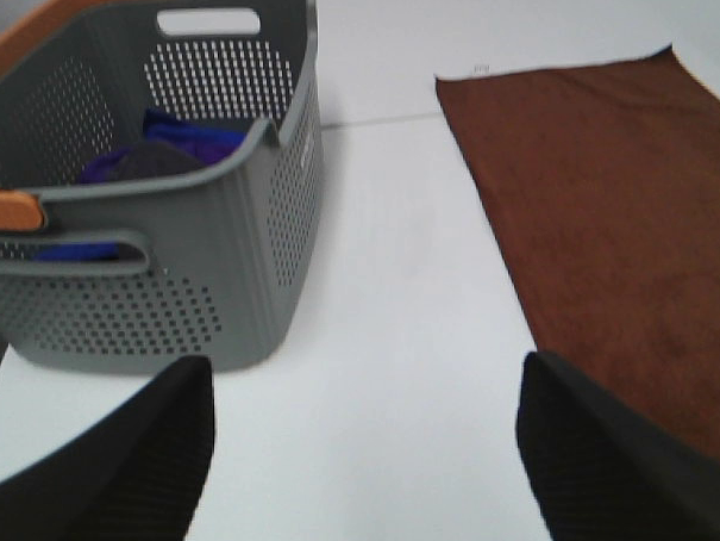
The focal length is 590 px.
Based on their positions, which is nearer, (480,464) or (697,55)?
(480,464)

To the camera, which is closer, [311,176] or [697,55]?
[311,176]

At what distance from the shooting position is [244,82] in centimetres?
68.5

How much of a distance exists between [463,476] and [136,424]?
0.356 meters

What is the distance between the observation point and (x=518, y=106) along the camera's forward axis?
744 millimetres

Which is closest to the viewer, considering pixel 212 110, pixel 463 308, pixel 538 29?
pixel 463 308

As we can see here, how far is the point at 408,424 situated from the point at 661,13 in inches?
32.76

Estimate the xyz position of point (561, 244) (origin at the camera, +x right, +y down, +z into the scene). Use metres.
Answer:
(0.192, -0.025, 0.560)

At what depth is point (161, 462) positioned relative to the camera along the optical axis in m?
0.095

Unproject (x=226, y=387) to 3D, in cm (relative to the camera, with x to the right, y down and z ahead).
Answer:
(-10.5, 9.2, 47.2)

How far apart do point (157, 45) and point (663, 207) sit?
1.864ft

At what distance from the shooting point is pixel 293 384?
0.470 metres

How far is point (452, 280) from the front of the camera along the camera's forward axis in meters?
0.538

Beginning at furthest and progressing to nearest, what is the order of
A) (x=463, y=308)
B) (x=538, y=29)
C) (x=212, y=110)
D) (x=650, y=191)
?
1. (x=538, y=29)
2. (x=212, y=110)
3. (x=650, y=191)
4. (x=463, y=308)

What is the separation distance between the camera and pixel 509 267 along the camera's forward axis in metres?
0.544

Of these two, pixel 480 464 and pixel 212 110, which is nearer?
pixel 480 464

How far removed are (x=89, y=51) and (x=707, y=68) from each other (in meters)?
0.771

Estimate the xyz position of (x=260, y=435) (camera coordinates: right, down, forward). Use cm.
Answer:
(-7.3, 12.1, 44.1)

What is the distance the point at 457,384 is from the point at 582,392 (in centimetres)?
36.9

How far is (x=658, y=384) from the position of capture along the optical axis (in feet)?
1.468

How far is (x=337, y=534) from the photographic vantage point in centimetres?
38.8

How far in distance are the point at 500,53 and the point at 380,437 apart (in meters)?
0.641

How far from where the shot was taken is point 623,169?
0.635 metres
